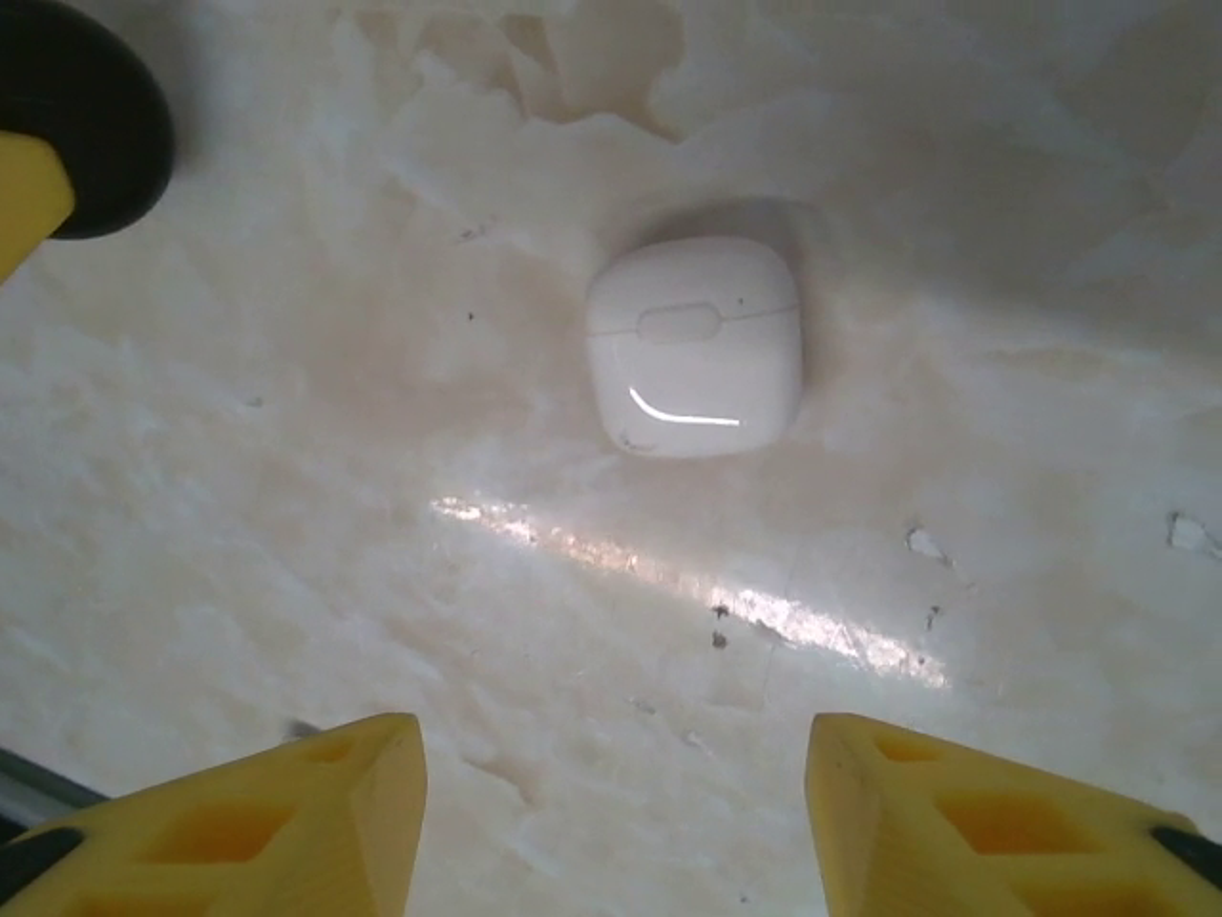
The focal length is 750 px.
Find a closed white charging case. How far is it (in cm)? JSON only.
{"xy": [694, 344], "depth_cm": 14.9}
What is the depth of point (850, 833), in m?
0.078
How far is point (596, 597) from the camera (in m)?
0.198
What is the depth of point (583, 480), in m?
0.189
